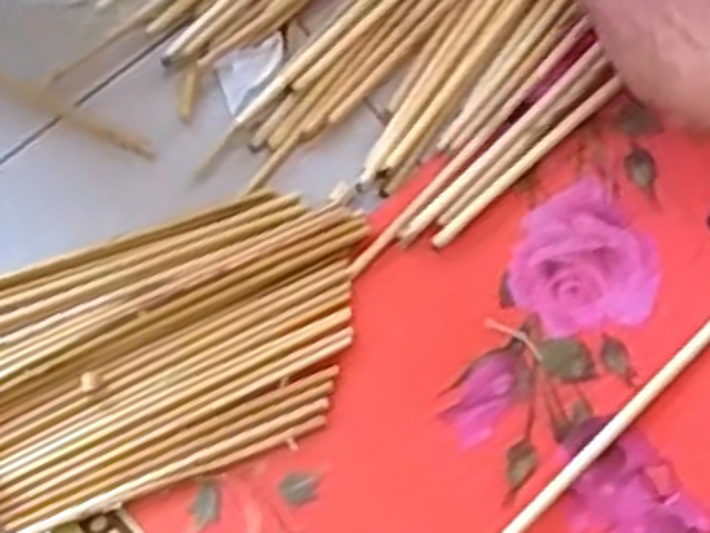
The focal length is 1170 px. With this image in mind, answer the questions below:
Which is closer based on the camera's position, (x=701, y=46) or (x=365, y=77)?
(x=701, y=46)

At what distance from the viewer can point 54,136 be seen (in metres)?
0.66

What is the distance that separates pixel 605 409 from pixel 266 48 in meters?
0.28

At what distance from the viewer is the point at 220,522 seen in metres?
0.63

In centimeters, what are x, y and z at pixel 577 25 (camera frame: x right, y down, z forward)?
(12.9, -14.0, 69.0)

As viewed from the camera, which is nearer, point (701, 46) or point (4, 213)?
point (701, 46)

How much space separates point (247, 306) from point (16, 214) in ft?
0.47

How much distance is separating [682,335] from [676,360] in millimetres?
14

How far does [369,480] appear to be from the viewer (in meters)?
0.63

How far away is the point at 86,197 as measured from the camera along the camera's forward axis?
663mm

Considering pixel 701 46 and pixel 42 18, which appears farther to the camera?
pixel 42 18

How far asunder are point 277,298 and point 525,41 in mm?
214

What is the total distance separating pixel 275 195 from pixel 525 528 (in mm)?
231

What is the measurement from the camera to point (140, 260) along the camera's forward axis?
650mm

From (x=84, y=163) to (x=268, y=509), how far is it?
0.22m

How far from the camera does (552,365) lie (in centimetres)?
65.3

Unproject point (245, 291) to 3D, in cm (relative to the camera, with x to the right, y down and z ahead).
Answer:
(-6.1, 1.4, 64.7)

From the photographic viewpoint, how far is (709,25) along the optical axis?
23.51 inches

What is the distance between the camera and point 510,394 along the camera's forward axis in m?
0.65

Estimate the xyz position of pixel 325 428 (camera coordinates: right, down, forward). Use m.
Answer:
(-0.016, 0.088, 0.632)

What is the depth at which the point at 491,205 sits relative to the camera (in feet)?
2.20
